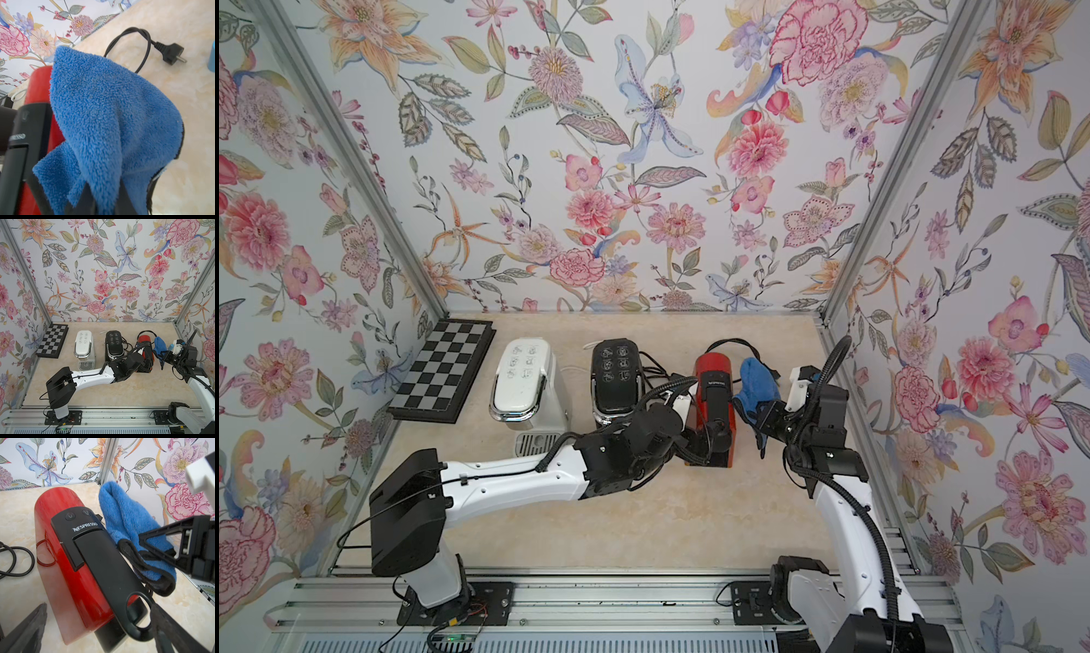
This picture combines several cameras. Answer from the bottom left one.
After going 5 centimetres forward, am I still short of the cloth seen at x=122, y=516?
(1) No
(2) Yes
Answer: (2)
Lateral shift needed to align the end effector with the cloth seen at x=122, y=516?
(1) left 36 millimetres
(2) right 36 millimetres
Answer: (2)
